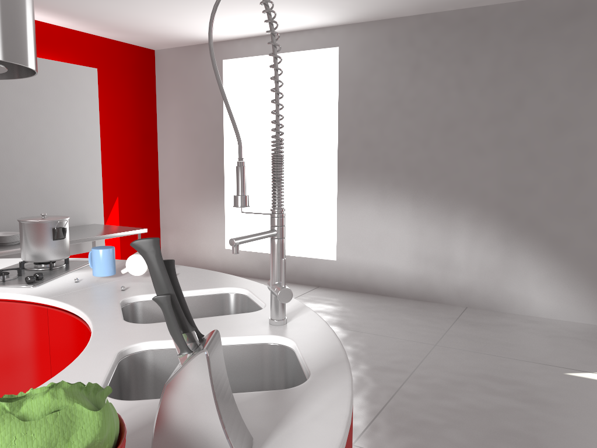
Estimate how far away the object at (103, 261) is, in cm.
189.0
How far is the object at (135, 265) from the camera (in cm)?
191.0
